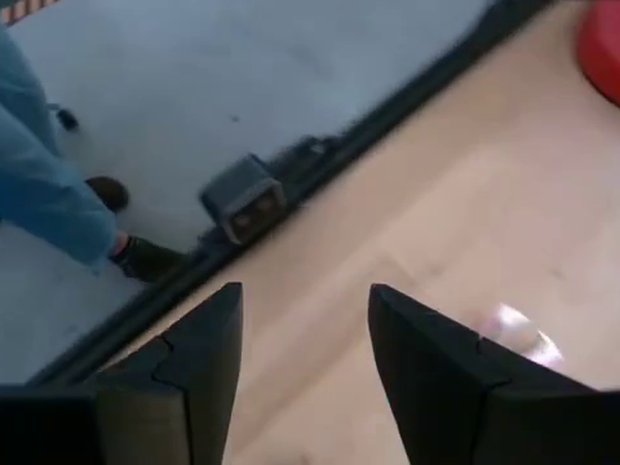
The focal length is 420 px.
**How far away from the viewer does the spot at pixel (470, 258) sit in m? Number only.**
0.29

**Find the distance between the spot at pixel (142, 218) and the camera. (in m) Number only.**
1.21

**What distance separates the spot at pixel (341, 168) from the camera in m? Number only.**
0.32

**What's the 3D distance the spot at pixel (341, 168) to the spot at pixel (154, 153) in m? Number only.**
1.12

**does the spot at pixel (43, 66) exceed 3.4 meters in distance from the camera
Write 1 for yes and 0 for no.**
0

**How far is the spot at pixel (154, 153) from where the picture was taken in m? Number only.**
1.29

